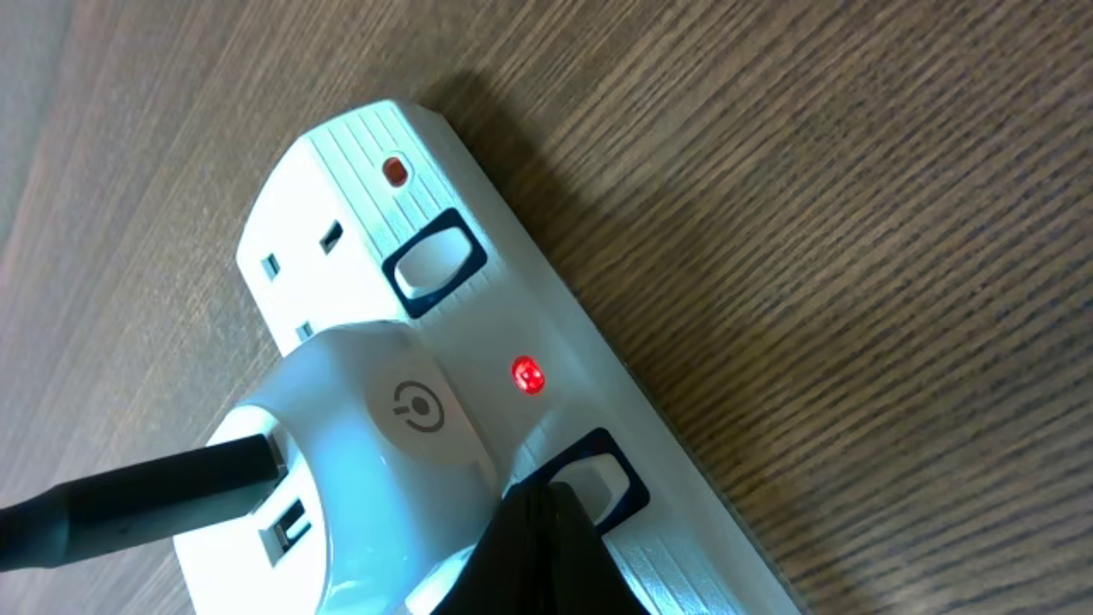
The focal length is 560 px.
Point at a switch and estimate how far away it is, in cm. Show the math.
Location: (431, 263)
Endpoints: (399, 289), (465, 235)
Span in the image = √((465 − 399)² + (289 − 235)²) = 85 px
Actual span ≈ 1.8 cm
Distance from the camera = focal length × actual span / span in the image = 560 × 1.8 / 85 = 11.9 cm
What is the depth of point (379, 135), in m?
0.125
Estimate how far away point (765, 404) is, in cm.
10.1
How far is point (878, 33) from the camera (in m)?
0.089
